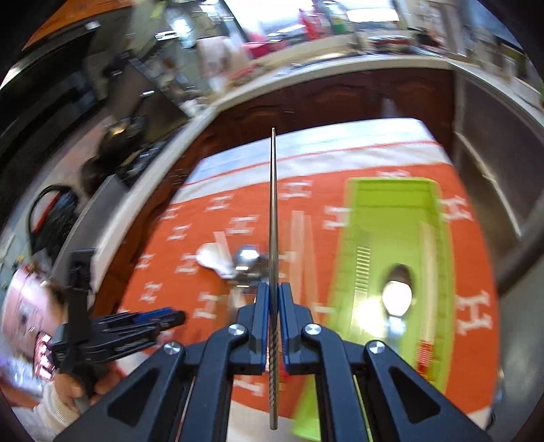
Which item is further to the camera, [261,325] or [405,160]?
[405,160]

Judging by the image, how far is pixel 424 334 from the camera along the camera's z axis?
152 millimetres

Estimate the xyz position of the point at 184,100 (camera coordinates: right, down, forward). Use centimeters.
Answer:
(-49.4, -74.8, 90.7)

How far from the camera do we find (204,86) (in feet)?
2.860

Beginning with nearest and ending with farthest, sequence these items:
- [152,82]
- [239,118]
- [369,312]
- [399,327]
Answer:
1. [399,327]
2. [369,312]
3. [152,82]
4. [239,118]

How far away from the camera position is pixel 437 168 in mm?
261

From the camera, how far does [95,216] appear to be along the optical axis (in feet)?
1.368

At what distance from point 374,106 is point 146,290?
98.3cm

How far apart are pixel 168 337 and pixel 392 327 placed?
0.319m

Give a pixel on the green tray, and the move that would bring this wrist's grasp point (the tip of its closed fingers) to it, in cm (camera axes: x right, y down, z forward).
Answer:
(373, 190), offset (13.5, -9.6, 12.4)

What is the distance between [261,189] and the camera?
15.86 inches

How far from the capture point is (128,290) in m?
0.396

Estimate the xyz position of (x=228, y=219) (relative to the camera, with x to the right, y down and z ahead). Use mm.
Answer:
(-84, -28, 389)

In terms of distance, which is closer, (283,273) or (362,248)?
(362,248)

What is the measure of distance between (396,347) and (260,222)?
271 millimetres

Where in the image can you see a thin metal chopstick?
(273, 204)

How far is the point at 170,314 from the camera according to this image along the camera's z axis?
217mm

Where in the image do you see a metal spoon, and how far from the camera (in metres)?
[396,295], 0.185 metres

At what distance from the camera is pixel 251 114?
82.7 centimetres

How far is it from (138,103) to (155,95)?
29.5 cm
